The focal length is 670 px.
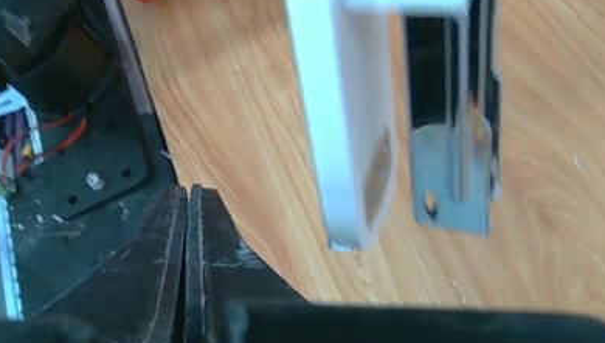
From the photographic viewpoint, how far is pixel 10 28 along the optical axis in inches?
13.08

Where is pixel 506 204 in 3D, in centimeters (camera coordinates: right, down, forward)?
(10.0, 1.5, 35.9)

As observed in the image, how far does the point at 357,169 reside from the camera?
131 mm

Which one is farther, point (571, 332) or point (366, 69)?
point (366, 69)

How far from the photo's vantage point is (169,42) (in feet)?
1.493

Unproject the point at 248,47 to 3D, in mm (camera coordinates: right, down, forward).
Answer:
(-36, -82, 436)

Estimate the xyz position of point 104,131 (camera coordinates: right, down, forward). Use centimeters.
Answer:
(-13.1, -2.6, 42.7)

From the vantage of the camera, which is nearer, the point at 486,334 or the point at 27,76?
the point at 486,334

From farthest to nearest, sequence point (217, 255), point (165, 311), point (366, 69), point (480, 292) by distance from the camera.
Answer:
point (480, 292), point (366, 69), point (217, 255), point (165, 311)

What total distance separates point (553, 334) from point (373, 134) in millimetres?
99

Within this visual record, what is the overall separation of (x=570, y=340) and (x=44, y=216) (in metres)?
0.424

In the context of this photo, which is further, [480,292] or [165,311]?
[480,292]

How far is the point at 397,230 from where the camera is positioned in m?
0.367

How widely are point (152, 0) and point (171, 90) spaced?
8.3 cm

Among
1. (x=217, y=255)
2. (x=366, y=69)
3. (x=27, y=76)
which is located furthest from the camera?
(x=27, y=76)

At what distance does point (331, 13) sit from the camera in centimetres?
10.3

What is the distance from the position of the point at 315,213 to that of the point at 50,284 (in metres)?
0.169

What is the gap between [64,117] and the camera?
0.433 m

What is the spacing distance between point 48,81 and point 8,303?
5.63 inches

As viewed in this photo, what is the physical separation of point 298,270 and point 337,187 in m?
0.244

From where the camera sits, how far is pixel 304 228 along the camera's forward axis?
0.379 m

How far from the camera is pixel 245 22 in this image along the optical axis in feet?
1.460

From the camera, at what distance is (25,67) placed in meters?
0.383
